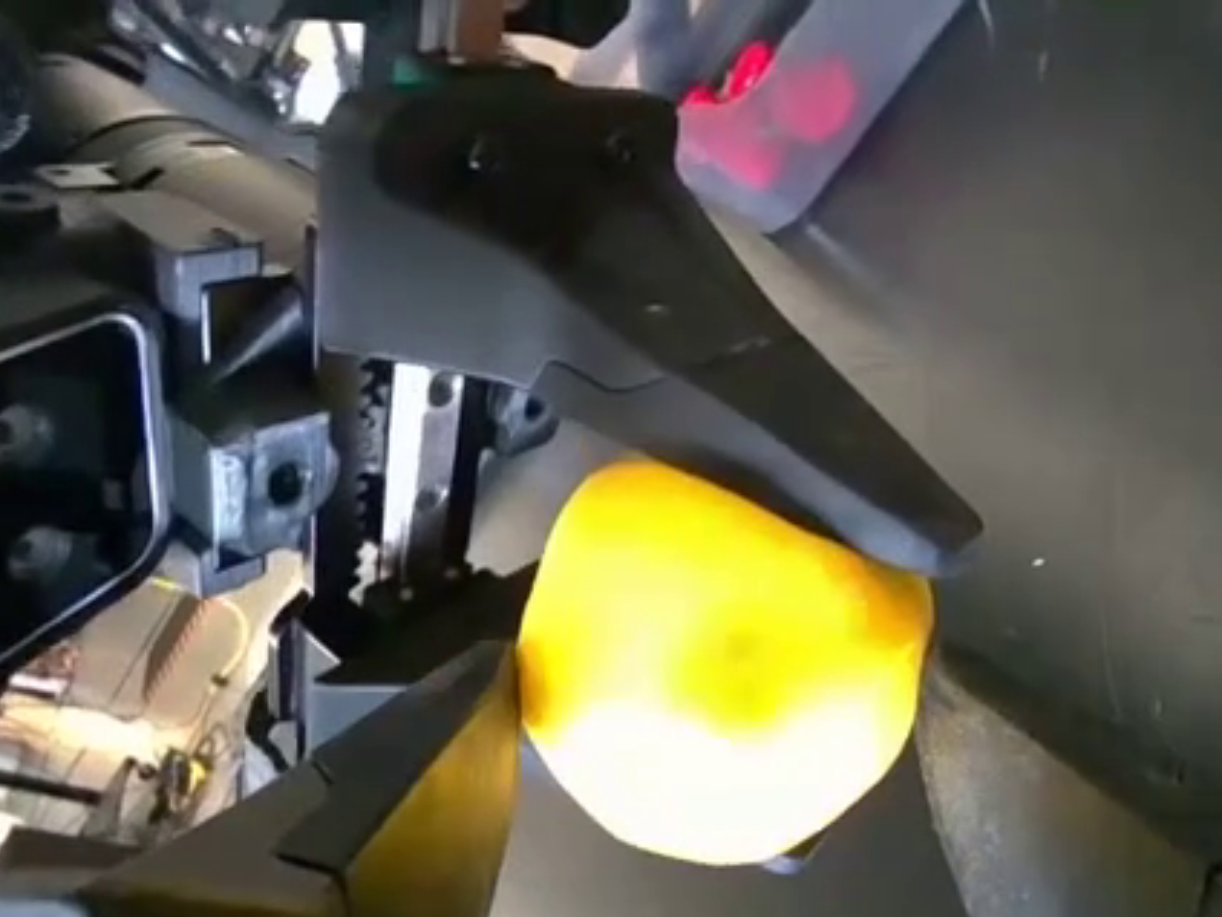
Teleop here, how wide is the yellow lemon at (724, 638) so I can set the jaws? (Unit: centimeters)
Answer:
Just about 4.4 cm.
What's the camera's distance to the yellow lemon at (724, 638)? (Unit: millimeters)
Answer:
Close to 96 mm.
